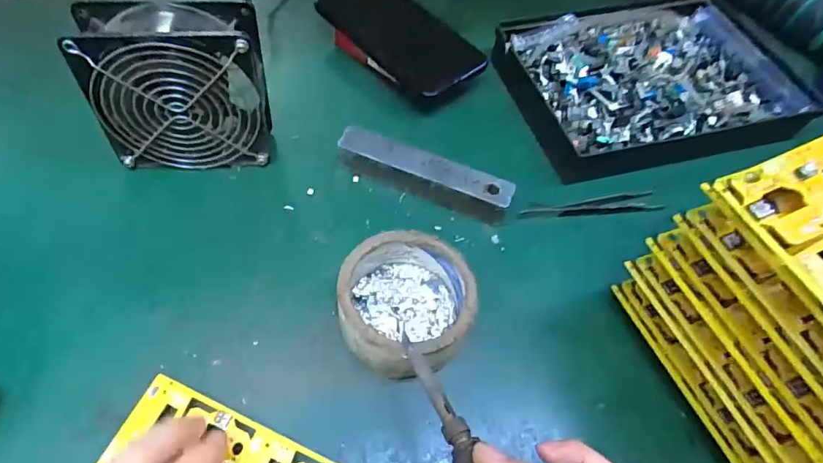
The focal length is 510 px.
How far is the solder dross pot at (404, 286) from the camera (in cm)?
32.7
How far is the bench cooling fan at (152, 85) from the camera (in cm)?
37.2
